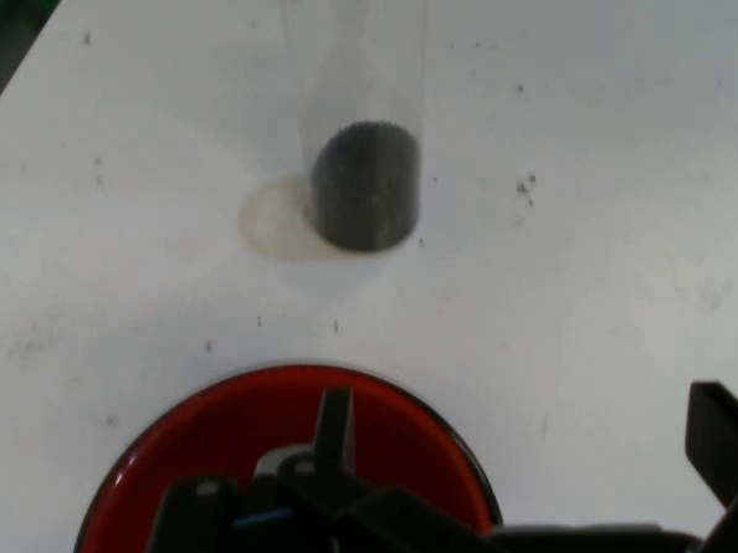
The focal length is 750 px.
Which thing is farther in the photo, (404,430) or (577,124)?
(577,124)

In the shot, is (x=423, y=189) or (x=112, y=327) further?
(x=423, y=189)

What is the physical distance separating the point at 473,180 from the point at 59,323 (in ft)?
0.822

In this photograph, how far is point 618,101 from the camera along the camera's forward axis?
0.497 m

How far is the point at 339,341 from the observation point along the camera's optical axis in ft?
1.290

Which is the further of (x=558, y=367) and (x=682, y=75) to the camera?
(x=682, y=75)

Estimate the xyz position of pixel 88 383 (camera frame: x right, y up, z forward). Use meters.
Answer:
(-0.142, -0.054, 0.385)

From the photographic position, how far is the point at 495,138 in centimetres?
48.1

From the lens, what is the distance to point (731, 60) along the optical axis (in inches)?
20.33

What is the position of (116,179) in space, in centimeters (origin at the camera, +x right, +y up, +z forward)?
(-15.8, 6.1, 47.4)

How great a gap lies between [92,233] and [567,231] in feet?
0.908

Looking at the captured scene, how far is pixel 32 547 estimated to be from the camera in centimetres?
33.5

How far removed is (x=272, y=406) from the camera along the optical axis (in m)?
0.318

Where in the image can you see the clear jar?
[357,114]

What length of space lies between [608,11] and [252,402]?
0.413 meters

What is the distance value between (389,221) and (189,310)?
0.119 m

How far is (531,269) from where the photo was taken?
0.416 m

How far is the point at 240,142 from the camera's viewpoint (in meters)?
0.490
